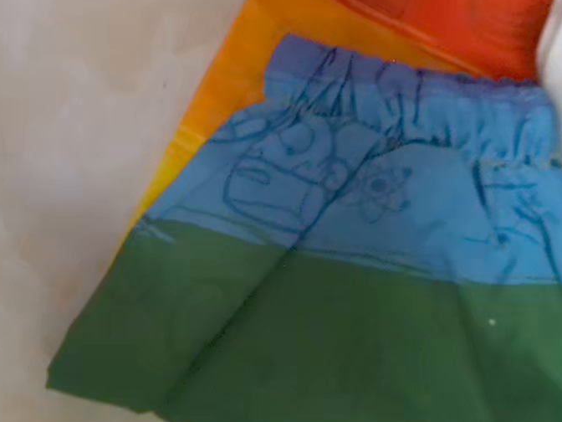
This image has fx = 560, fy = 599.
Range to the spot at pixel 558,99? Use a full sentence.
The distance between the lens and the spot at pixel 558,99 is 15.3 cm.
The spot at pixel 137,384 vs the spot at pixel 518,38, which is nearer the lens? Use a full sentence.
Between the spot at pixel 137,384 and the spot at pixel 518,38, the lens is nearest to the spot at pixel 137,384.
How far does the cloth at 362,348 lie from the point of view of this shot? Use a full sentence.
Seen from the camera, the cloth at 362,348 lies at a depth of 14.6 cm.
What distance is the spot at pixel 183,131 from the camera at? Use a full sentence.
The image puts the spot at pixel 183,131 at a depth of 15.4 cm.
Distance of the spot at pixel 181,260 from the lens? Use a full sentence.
The range from the camera to the spot at pixel 181,260 is 14.7 cm.
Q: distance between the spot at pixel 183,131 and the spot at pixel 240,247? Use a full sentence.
The vector from the spot at pixel 183,131 to the spot at pixel 240,247 has a length of 3.4 cm.
